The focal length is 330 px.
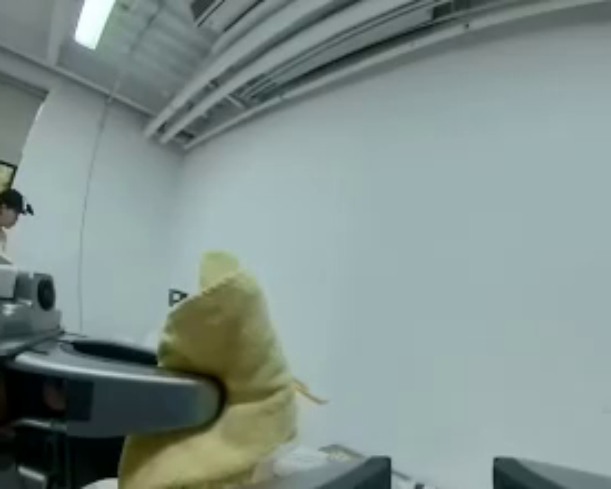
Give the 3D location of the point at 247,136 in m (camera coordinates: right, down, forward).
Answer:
(-0.456, -0.806, 2.648)

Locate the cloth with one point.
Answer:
[245,345]

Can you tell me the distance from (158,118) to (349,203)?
7.314 ft

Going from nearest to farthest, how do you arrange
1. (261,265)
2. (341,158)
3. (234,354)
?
(234,354), (341,158), (261,265)

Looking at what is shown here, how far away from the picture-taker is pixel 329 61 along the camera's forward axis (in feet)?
6.417

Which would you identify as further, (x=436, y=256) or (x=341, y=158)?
(x=341, y=158)

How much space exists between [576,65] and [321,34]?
3.994ft

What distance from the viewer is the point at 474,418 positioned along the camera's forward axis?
0.882m

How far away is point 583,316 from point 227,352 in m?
0.991

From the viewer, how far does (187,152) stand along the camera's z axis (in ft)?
11.868

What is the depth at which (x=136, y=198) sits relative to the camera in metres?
3.288

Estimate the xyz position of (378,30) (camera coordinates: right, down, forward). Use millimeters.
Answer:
(300, -1117, 1605)

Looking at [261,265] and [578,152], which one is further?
[261,265]

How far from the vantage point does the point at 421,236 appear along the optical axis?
48.66 inches

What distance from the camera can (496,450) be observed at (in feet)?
2.612

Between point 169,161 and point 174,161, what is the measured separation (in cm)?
4.3

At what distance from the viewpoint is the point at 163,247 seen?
3348 mm

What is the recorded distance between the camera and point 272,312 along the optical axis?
1.832 metres
